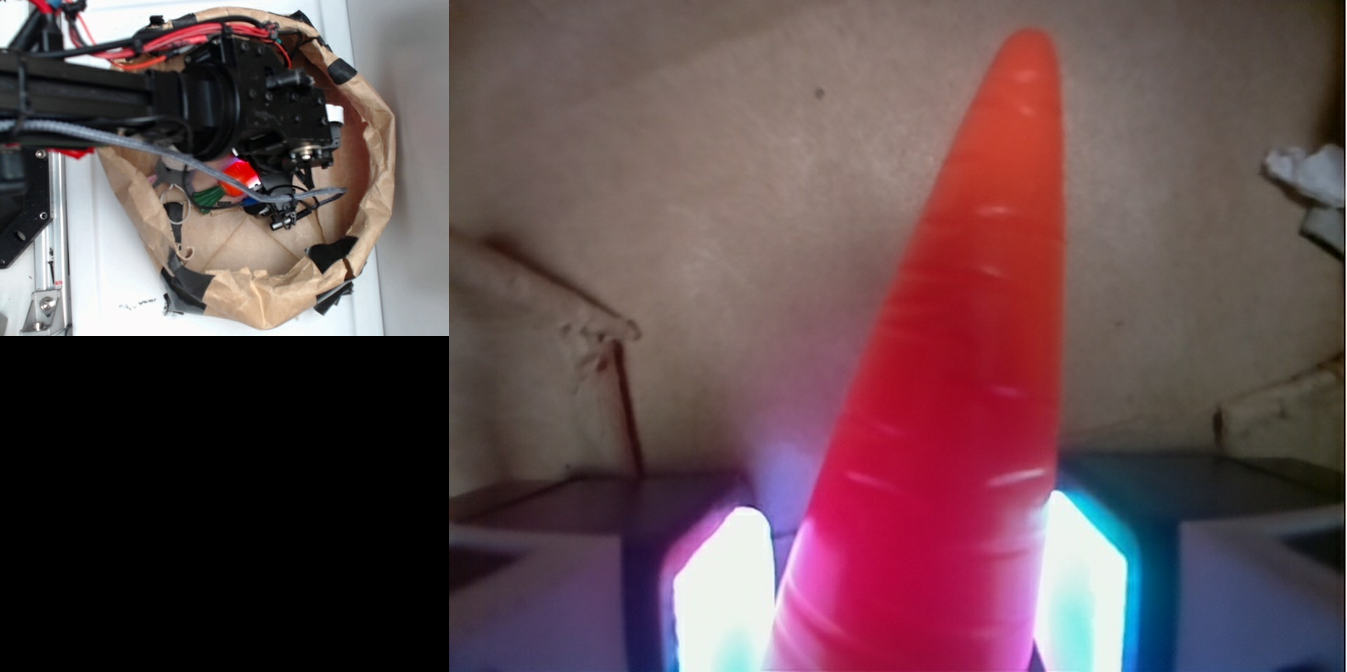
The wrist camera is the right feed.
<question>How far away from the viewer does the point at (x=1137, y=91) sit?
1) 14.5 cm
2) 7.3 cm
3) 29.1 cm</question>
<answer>2</answer>
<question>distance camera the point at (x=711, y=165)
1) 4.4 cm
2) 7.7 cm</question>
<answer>2</answer>
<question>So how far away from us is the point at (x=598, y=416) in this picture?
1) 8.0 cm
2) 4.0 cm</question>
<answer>1</answer>
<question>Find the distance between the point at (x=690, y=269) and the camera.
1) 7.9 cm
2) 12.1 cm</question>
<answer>1</answer>
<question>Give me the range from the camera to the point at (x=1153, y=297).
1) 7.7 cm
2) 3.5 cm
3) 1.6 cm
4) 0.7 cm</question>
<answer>1</answer>
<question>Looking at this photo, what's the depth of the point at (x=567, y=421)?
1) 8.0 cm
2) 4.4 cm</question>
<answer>1</answer>
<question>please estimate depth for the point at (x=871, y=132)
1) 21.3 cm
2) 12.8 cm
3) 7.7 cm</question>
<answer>3</answer>
